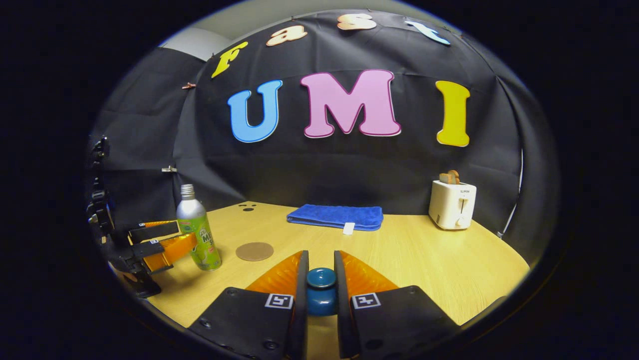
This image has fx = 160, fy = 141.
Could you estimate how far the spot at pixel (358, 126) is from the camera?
about 58.2 cm
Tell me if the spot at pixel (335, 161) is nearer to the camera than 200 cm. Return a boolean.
true
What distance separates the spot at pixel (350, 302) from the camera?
about 6.1 cm
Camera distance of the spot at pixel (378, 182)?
about 64.1 cm
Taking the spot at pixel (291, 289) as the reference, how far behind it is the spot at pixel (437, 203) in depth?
about 41.4 cm
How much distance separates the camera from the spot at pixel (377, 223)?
about 51.7 cm
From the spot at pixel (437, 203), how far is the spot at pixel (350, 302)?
about 60.9 cm
